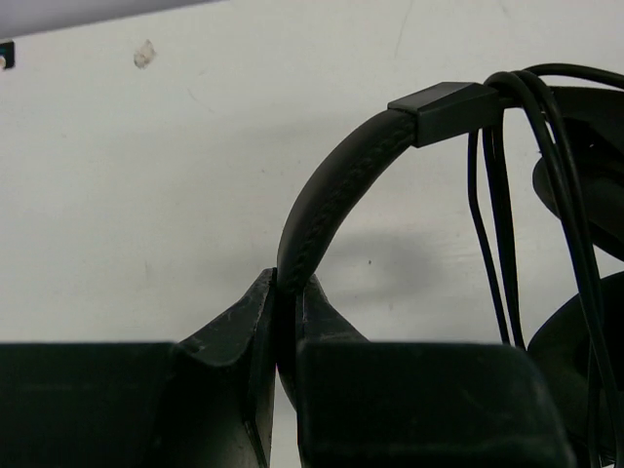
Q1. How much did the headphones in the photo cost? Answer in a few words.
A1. Can't tell from the photo.

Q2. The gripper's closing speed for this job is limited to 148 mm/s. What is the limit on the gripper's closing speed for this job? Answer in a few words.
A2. 148 mm/s

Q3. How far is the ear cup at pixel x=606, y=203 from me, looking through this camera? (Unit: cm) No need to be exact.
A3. Roughly 13 centimeters.

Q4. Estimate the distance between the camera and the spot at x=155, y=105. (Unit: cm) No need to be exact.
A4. Roughly 40 centimeters.

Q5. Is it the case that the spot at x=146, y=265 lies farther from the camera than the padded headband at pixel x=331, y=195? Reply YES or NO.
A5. YES.

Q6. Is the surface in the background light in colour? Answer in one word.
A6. Yes

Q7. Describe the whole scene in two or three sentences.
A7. A pair of dark headphones is seen close up, with the curved headband between two black gripper fingers at the bottom of the view. A dark cable hangs in loops over the right side, near the ear cups. Behind them is a pale surface with a few small marks and specks.

